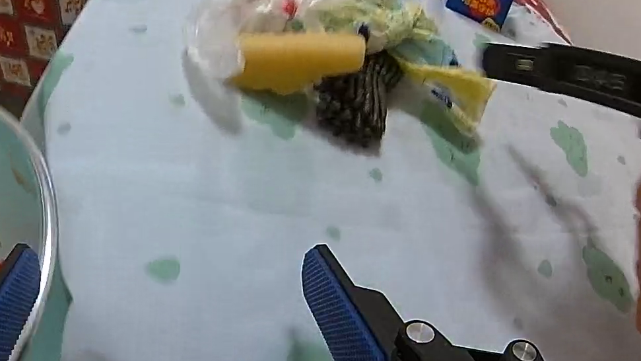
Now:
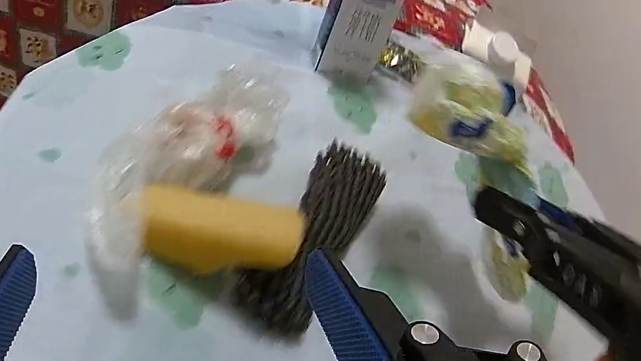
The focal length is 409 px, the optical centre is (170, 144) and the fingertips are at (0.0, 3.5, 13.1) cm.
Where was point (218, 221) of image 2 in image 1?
[298, 43]
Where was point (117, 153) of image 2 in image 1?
[199, 15]
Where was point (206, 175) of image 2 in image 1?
[277, 27]
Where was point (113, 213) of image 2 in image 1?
[208, 48]
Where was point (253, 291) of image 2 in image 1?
[334, 101]
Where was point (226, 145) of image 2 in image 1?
[289, 2]
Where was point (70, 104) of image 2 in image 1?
out of view
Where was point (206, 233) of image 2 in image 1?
[289, 52]
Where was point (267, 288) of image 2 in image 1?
[344, 96]
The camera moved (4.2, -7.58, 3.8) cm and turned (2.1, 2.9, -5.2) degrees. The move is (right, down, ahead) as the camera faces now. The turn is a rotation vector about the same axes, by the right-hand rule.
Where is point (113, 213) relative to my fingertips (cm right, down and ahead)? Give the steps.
Match in image 1: (208, 48)
Lens distortion: small
Corrected for the turn = (208, 48) rotated by (-2.1, -2.9, 5.2) degrees = (195, 67)
Shift in y = 67 - 213 = -146 px
Pixels from centre = 67 - 144 = -77 px
Depth = (focal length * move down - pixels from centre * move ahead) / shift = (409 * (-7.58) - (-77) * 3.8) / (-146) = (-3100.22 - (-292.6)) / (-146) = -2807.62 / (-146) = 19.2 cm
Right of the camera = (x - centre x) * depth / focal length = (113 - 170) * 19.2 / 409 = -2.7 cm
Down from the camera = (y - centre y) * depth / focal length = (213 - 144) * 19.2 / 409 = 3.2 cm
From the fingertips = (right, down, depth) - fingertips = (-2.7, 3.2, 19.2) - (0.0, 3.5, 13.1) = (-2.7, -0.3, 6.1) cm
Between the fingers? no
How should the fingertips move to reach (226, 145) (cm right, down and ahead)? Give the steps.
Match in image 1: (289, 2)
Lens distortion: too large to triangulate
Depth ~ 21.4 cm
Right of the camera = (x - centre x) * depth / focal length = (226 - 170) * 21.4 / 409 = 2.9 cm
Down from the camera = (y - centre y) * depth / focal length = (145 - 144) * 21.4 / 409 = 0.1 cm
From the fingertips = (right, down, depth) - fingertips = (2.9, 0.1, 21.4) - (0.0, 3.5, 13.1) = (2.9, -3.4, 8.3) cm
Between the fingers? no
